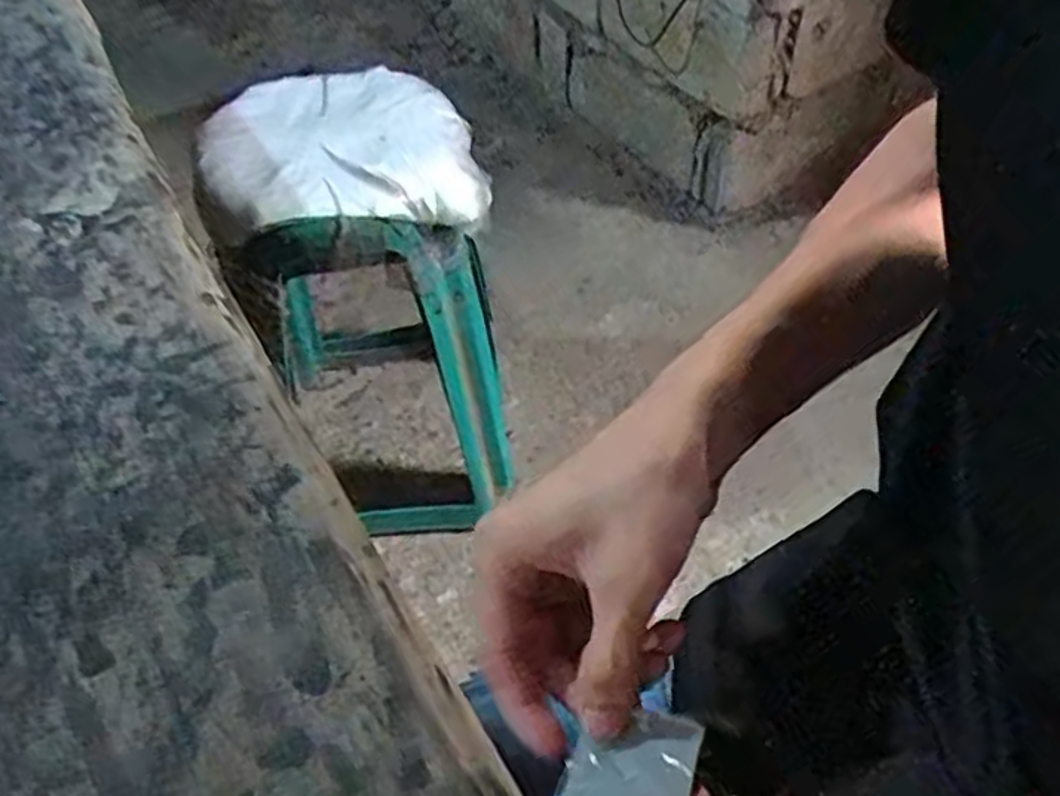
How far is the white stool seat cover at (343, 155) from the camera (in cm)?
98.4
